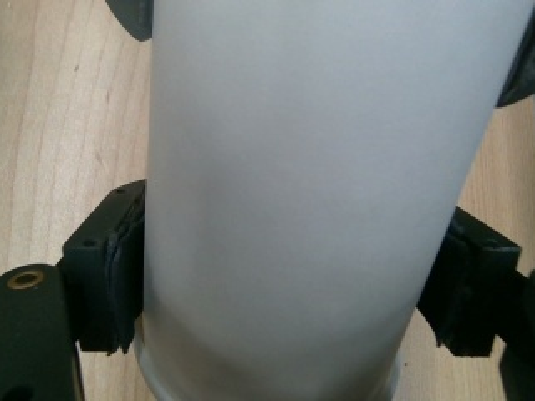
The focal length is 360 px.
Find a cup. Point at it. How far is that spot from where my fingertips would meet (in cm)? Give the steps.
Where the fingertips would meet: pixel (265, 221), depth ≈ 11.2 cm
Cup: pixel (305, 192), depth ≈ 4.0 cm
Forward = object depth − fingertip depth = 4.0 − 11.2 = -7.2 cm
Right of the fingertips ≈ -0.3 cm
Down from the fingertips ≈ -0.7 cm
Distance = √(forward² + right² + down²) = √((-7.2)² + (-0.3)² + (-0.7)²) = 7.2 cm
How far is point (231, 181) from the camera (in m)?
0.041
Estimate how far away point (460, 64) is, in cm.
3.7
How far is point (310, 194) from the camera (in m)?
0.040
